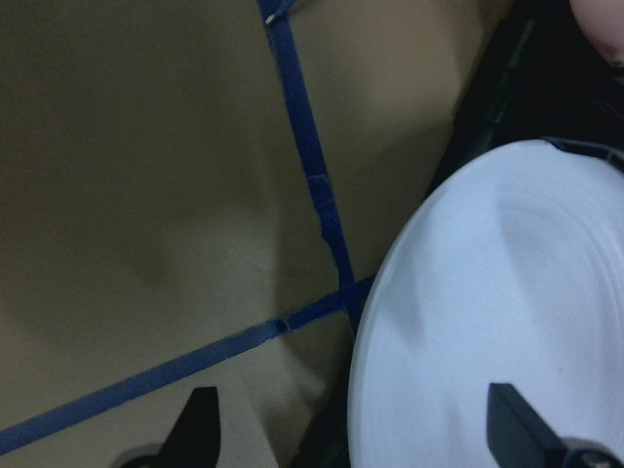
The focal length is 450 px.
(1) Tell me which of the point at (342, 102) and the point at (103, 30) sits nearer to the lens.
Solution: The point at (103, 30).
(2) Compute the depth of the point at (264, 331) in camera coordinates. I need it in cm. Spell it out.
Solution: Twenty centimetres.
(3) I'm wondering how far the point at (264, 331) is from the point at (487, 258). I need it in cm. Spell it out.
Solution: Ten centimetres.
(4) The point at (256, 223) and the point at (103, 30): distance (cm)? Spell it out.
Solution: Nine centimetres.
